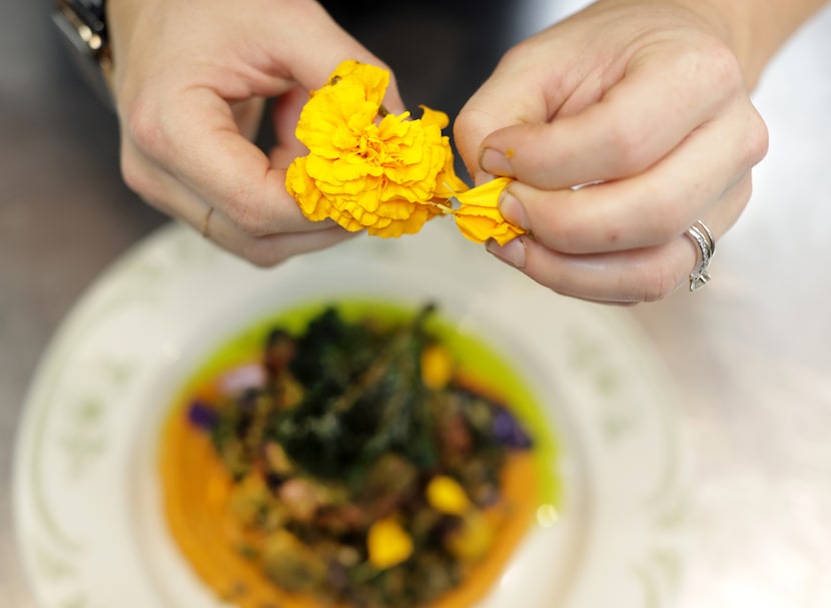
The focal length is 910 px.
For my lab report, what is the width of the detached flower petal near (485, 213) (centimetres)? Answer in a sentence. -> I'd estimate 1.7cm.
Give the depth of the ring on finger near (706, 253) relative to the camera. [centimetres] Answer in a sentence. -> That's 24.3cm.
